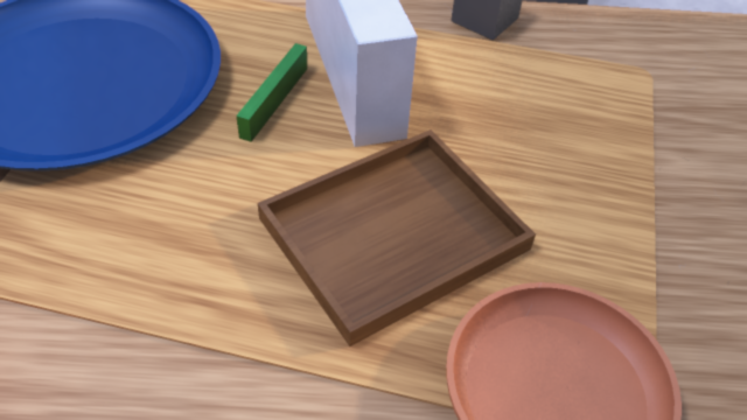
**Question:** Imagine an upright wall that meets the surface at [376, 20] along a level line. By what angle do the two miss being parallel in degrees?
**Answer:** 90 degrees

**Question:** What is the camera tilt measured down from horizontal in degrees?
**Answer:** 48 degrees

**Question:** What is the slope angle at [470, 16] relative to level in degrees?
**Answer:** 90 degrees

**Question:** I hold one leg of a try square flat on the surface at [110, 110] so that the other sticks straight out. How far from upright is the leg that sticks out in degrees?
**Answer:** 0 degrees

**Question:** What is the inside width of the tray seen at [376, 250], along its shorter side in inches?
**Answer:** 3 inches

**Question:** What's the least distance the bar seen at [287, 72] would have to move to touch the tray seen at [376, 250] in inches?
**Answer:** 2 inches

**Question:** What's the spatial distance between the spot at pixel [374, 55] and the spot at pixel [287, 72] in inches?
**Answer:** 3 inches

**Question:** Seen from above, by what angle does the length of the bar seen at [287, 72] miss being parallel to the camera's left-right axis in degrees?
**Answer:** 68 degrees

